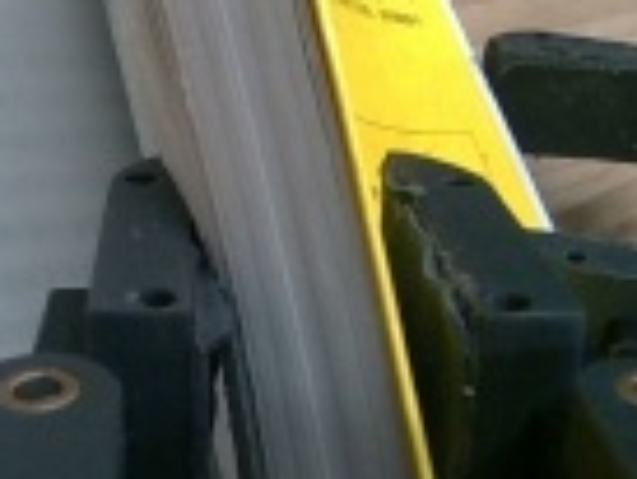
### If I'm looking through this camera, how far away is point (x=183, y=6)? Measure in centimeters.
9.2cm

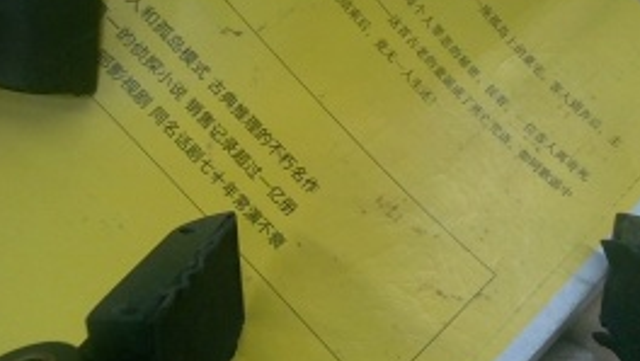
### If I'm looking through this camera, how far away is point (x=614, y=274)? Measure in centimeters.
7.7cm

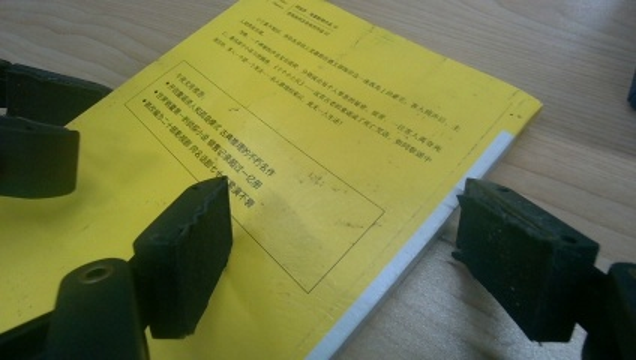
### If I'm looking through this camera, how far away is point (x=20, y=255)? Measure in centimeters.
9.9cm

